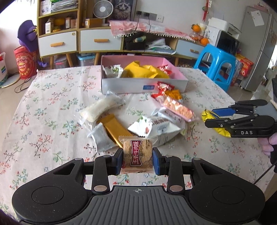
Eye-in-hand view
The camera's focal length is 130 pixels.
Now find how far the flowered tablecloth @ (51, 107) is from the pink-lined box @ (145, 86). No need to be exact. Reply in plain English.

~252 millimeters

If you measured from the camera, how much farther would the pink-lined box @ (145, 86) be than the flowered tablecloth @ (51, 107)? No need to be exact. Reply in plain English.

My estimate is 69 millimeters.

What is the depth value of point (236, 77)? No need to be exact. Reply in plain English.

Depth: 1424 millimeters.

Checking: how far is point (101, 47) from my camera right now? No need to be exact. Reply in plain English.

The camera is 972 millimeters from point (101, 47).

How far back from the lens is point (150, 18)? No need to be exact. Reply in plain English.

Around 1082 millimeters.

